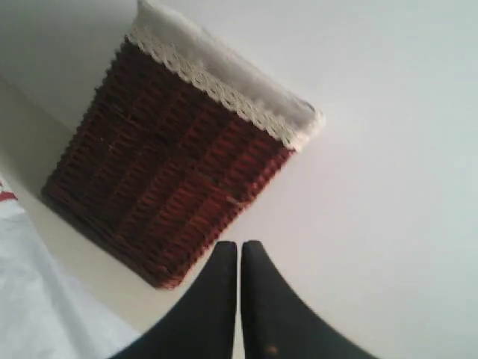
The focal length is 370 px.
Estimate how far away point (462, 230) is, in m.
0.65
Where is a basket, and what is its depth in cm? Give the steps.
Position in the image: (161, 164)
Opposite edges: (93, 99), (235, 217)
Size in pixels = √((235 - 93)² + (217 - 99)²) = 185 px
True size ≈ 26.1 cm
Distance from the camera = focal length · true size / size in pixels = 370 · 26.1 / 185 = 52.2 cm
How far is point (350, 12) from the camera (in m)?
0.62
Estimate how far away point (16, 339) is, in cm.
38.2
